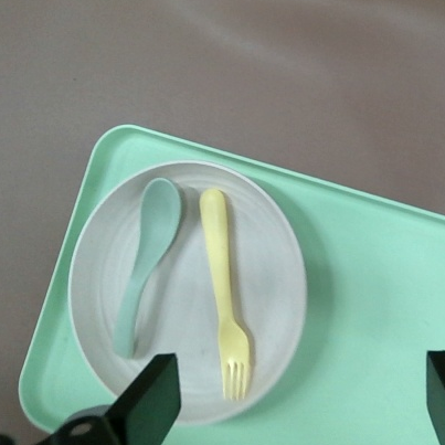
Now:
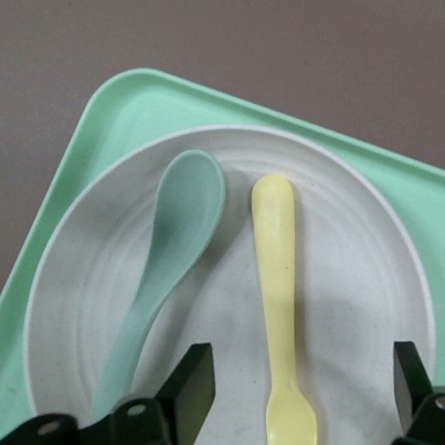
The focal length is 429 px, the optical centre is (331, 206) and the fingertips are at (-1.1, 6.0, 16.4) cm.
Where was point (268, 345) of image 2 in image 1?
[215, 296]
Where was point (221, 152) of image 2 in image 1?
[178, 177]
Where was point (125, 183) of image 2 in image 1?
[120, 202]
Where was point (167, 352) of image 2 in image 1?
[156, 306]
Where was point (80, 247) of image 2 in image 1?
[96, 245]
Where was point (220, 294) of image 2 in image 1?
[186, 267]
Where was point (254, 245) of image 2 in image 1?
[203, 234]
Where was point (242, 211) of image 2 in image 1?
[195, 213]
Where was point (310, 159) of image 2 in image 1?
[230, 178]
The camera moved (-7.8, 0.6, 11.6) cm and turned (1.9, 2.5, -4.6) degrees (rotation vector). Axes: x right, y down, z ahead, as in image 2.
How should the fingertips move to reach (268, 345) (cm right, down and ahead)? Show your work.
Same point in image 1: (215, 296)
Lens distortion: small
With the camera's turn undone = (215, 296) rotated by (-1.9, -2.5, 4.6) degrees = (186, 302)
Shift in x = 186 - 268 = -82 px
Pixels from centre = 186 - 331 = -145 px
Depth = (focal length * move right - pixels from centre * move ahead) / shift = (429 * (-7.8) - (-145) * 11.6) / (-82) = (-3346.2 - (-1682)) / (-82) = -1664.2 / (-82) = 20.3 cm
Right of the camera = (x - centre x) * depth / focal length = (268 - 331) * 20.3 / 429 = -3.0 cm
Down from the camera = (y - centre y) * depth / focal length = (345 - 206) * 20.3 / 429 = 6.6 cm
Offset = (right, down, depth) - fingertips = (-3.0, 6.6, 20.3) - (-1.1, 6.0, 16.4) = (-1.9, 0.6, 3.9) cm
Between the fingers? no
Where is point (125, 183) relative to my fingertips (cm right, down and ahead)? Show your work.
Same point in image 1: (120, 202)
Lens distortion: small, but there's too little parallax to triangulate reliably
Estimated depth: about 20.5 cm
Right of the camera: about -10.0 cm
Down from the camera: about -1.1 cm
Offset = (right, down, depth) - fingertips = (-10.0, -1.1, 20.5) - (-1.1, 6.0, 16.4) = (-8.9, -7.1, 4.1) cm
Between the fingers? no
